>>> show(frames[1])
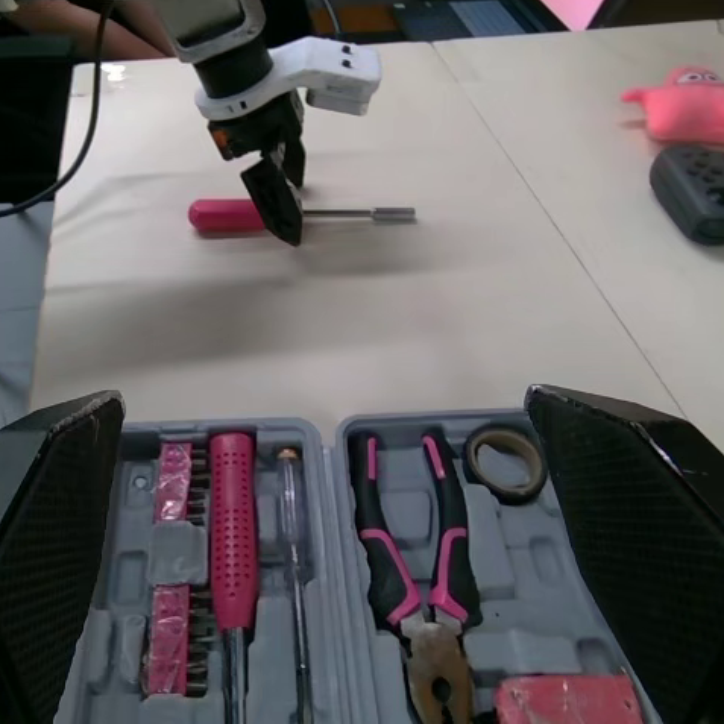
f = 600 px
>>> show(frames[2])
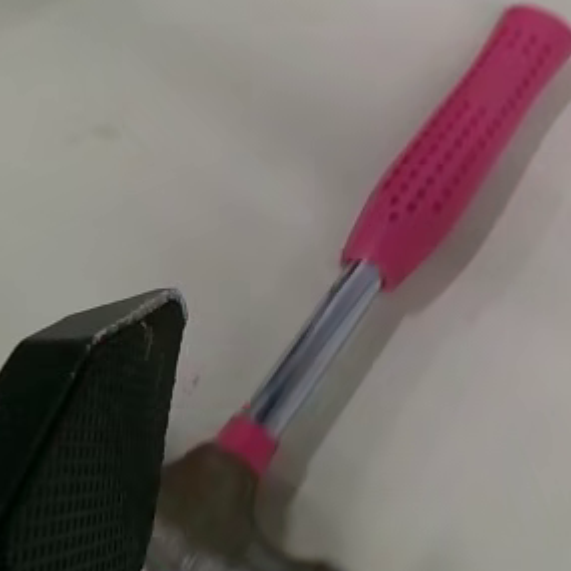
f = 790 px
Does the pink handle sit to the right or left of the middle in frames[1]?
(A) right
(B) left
(B) left
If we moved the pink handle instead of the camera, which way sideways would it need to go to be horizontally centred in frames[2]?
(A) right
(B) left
(B) left
